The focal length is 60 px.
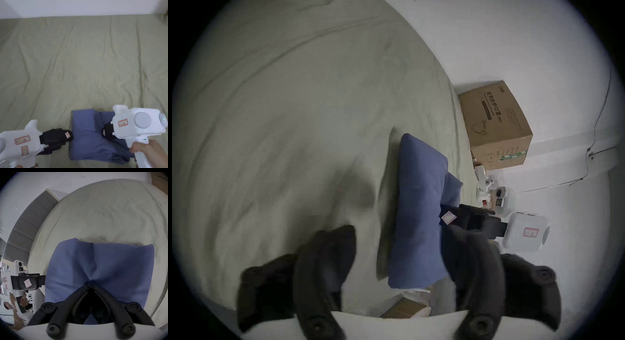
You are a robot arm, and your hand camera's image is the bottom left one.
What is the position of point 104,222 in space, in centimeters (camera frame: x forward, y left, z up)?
(14.3, -5.3, 8.9)

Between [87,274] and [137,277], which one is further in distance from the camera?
[87,274]

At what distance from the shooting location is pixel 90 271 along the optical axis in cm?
12.1

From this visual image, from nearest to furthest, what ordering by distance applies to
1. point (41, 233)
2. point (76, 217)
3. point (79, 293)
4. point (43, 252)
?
point (79, 293) < point (76, 217) < point (43, 252) < point (41, 233)

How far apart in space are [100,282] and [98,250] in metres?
0.064

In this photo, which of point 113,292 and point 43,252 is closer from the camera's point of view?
point 113,292

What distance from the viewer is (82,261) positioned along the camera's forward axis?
5.08 inches

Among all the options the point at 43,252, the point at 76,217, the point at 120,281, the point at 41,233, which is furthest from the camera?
the point at 41,233

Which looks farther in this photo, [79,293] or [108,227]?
[108,227]

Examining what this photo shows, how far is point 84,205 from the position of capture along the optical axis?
0.747ft

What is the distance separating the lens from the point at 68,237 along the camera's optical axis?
0.650 ft

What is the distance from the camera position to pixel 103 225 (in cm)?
14.2

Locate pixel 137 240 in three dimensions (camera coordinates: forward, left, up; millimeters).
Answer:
(90, -108, 33)

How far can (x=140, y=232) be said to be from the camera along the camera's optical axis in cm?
8.9

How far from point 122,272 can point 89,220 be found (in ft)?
0.549

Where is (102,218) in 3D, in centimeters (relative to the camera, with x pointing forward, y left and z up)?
(15.1, -5.0, 10.6)

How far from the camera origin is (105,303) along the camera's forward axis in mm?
50

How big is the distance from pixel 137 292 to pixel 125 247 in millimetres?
88

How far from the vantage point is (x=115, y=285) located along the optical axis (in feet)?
0.309

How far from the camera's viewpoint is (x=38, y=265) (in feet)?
0.919

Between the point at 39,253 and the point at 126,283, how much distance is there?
0.419 meters

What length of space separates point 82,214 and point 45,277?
0.869 ft

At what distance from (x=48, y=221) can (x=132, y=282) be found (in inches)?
25.73
